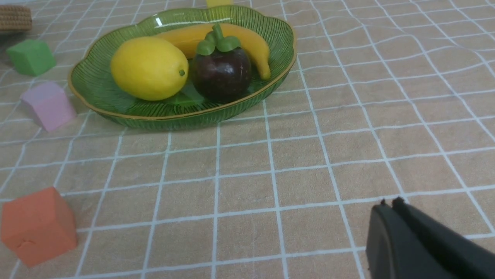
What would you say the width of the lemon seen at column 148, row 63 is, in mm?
Roughly 79 mm.
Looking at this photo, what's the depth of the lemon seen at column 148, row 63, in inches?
Depth: 13.4 in.
